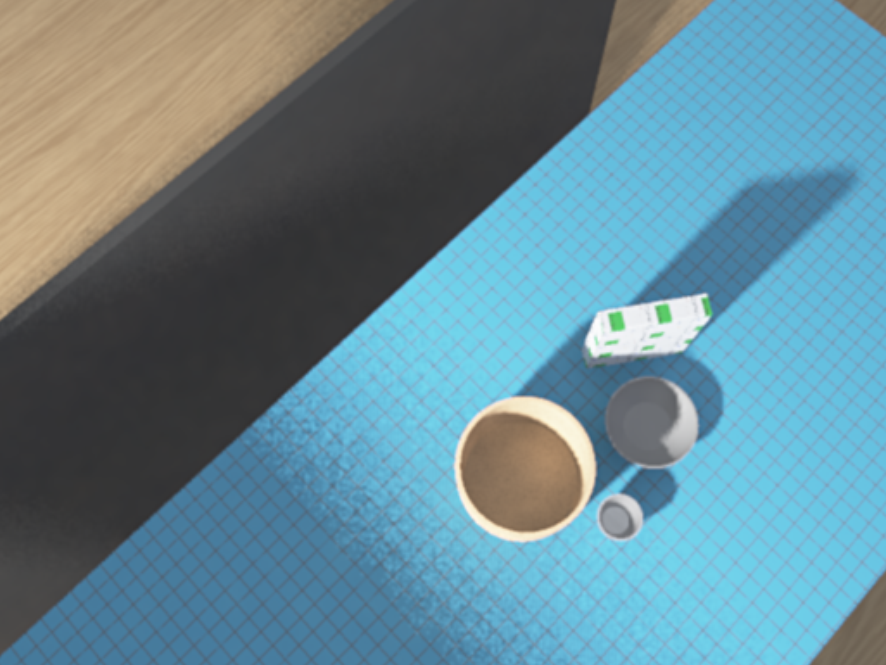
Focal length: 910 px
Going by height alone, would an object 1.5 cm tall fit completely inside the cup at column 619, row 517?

yep

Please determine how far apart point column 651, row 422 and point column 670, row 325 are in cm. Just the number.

15.5

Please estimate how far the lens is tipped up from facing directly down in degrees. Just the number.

17

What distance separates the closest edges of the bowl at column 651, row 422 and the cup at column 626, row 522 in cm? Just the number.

4.0

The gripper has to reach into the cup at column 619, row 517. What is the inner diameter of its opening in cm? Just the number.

4.7

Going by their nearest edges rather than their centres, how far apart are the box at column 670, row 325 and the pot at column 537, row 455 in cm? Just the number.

8.3

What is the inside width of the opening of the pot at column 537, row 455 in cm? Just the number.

14.0

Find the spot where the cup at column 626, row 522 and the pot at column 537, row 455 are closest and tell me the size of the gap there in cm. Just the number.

2.0

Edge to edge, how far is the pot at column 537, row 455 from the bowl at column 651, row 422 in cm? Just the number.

3.9

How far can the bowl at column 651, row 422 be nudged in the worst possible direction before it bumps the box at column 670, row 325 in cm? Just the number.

2.8

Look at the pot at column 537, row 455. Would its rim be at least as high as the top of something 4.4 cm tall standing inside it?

yep

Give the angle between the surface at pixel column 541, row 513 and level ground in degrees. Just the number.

0

